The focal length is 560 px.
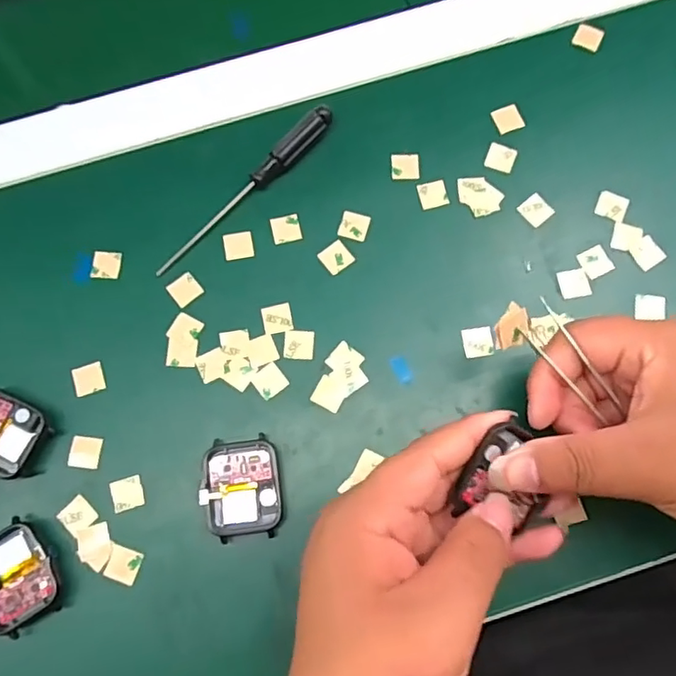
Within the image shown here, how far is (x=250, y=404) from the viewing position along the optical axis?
293 millimetres

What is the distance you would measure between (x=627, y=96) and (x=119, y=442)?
1.145 feet

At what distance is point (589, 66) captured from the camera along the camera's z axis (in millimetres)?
337

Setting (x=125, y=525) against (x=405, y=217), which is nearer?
(x=125, y=525)

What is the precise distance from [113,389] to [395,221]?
0.586 feet

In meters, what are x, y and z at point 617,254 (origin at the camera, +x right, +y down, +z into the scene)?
(0.153, -0.046, 0.308)

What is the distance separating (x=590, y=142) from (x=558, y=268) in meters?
0.082

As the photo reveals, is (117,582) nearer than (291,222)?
Yes

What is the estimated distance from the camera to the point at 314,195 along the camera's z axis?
0.320 meters

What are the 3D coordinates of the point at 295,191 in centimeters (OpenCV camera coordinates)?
(-2.4, -8.4, 32.1)

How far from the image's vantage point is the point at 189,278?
0.312 m

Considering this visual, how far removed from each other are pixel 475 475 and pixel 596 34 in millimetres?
281

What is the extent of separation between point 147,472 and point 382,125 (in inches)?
9.15

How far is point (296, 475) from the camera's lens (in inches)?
11.18

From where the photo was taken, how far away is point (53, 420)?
11.47 inches

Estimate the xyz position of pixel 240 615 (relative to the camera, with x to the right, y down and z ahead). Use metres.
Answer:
(-0.047, 0.135, 0.273)

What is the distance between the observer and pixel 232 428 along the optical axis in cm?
29.0

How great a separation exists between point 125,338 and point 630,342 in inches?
9.66

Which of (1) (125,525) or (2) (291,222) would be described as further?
(2) (291,222)

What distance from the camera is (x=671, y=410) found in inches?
8.41

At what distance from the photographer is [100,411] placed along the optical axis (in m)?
0.294
